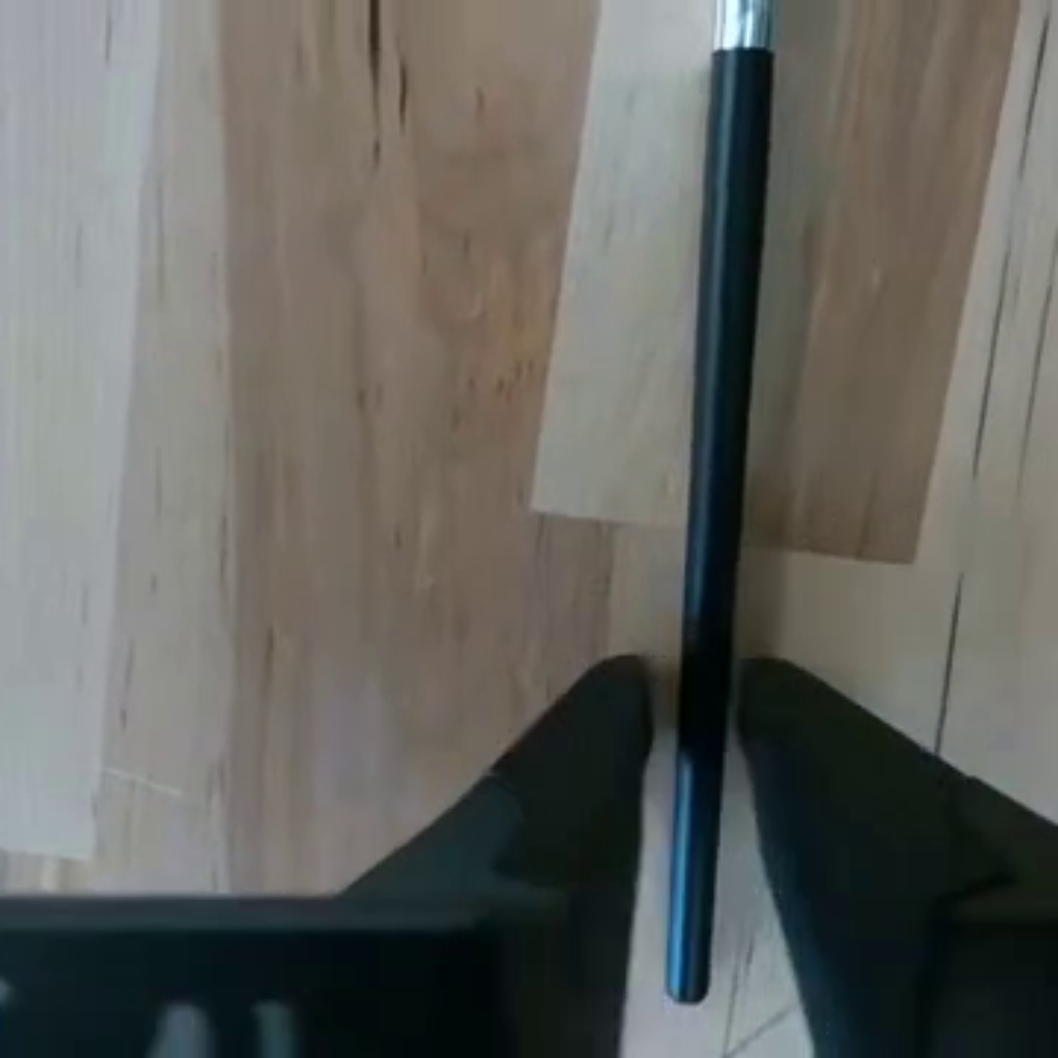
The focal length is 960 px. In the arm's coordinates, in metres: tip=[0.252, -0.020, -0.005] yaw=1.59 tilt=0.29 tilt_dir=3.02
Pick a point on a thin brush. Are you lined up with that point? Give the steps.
Thin brush: pixel (706, 442)
Going straight down, the gripper lands at: (709, 704)
Error right in the image ~ -0.001 m
Error up in the image ~ 0.029 m
Image right, in the arm's axes = (cos(yaw), sin(yaw)) = (cos(1.59), sin(1.59)) = (-0.019, 1.000)
Image up, in the arm's axes = (-sin(yaw), cos(yaw)) = (-1.000, -0.019)
Move = error right * image right + error up * image up = -0.001 * (-0.019, 1.000) + 0.029 * (-1.000, -0.019) = (-0.029, -0.002) m
Goal = tip + move = (0.252, -0.020) + (-0.029, -0.002) = (0.223, -0.022) m
Distance to move = sqrt((-0.029)**2 + (-0.002)**2) = 0.029 m
Lined up (within 0.02 m)? 0.029 >= 0.02, so no
